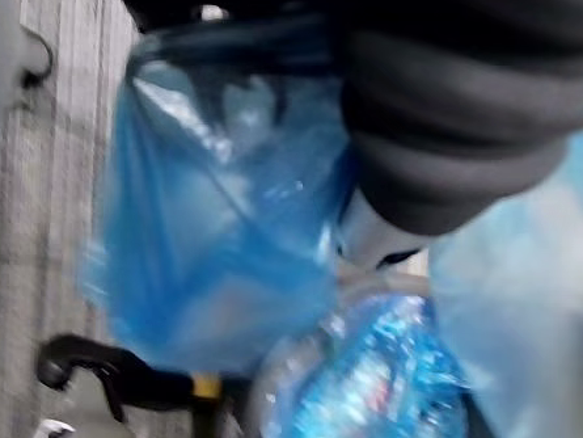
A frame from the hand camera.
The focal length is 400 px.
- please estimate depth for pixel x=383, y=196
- 2.9in
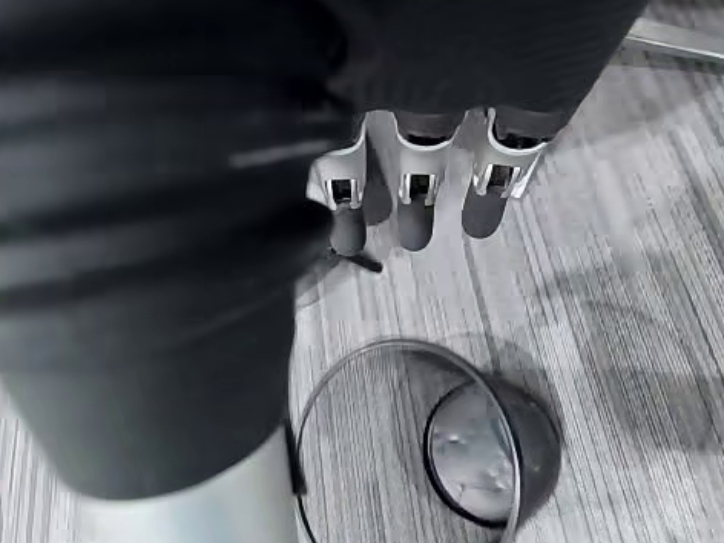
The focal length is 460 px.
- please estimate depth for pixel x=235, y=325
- 2.2in
